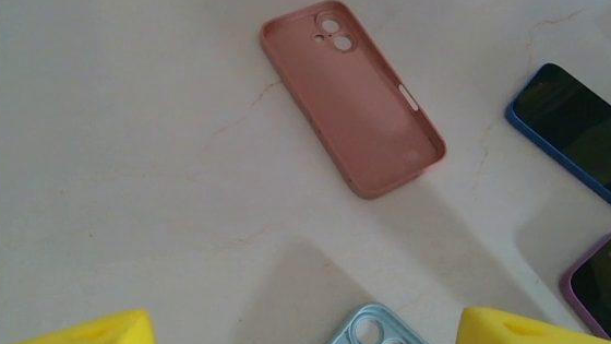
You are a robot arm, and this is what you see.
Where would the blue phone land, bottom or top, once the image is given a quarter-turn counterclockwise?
top
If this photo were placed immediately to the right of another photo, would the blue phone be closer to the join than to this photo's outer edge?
no
